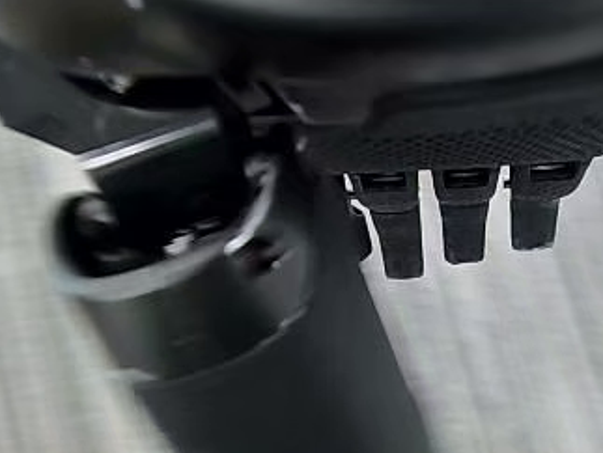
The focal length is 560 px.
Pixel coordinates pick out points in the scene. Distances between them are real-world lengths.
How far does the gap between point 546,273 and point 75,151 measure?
63.4 cm

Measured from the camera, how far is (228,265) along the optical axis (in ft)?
0.211

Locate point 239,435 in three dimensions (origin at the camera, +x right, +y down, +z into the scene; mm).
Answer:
(-8, 28, 75)

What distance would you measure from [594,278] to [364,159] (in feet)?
2.086

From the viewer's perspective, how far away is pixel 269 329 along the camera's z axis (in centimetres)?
6.9

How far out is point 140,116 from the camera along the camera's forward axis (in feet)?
0.219

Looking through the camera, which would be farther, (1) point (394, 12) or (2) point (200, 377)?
(2) point (200, 377)

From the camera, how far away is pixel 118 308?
0.218ft

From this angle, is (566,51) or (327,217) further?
(327,217)

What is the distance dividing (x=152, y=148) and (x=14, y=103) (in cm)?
1.8

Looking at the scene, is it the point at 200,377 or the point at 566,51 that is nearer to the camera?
the point at 566,51

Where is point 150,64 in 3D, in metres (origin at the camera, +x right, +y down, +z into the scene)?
(-0.014, -0.015, 0.060)

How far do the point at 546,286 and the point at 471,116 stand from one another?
0.624 metres

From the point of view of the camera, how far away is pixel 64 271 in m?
0.070

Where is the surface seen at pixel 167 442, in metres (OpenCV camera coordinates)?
(-0.018, 0.030, 0.079)

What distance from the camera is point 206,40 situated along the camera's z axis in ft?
0.179

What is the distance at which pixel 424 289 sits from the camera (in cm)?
65.1

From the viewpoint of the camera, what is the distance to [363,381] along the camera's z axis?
0.255ft

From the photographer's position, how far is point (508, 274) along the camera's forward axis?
0.633 metres

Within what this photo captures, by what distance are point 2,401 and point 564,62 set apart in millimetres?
800

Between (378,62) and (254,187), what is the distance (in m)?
0.020
